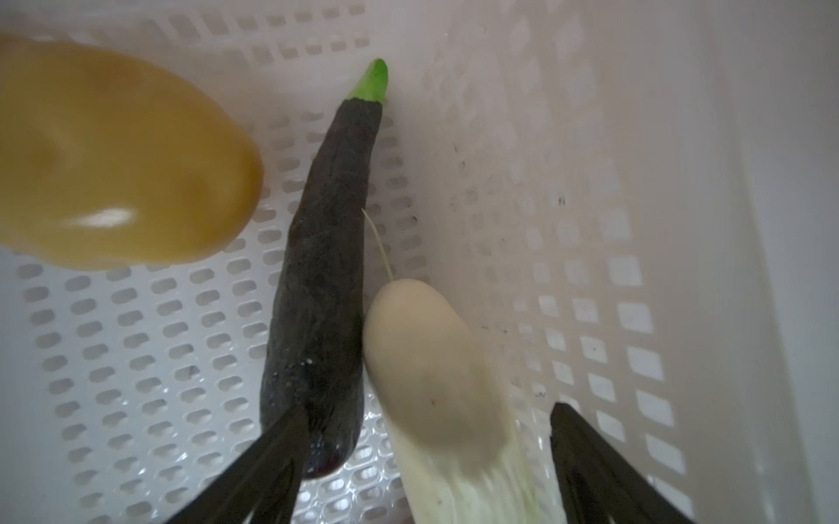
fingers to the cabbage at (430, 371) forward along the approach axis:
1.2 centimetres
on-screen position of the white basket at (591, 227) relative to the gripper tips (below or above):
above
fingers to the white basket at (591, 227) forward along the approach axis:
1.7 centimetres
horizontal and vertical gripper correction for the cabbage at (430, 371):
right 0.1 centimetres, up 0.8 centimetres
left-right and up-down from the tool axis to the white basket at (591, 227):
right 4.8 centimetres, up 5.6 centimetres
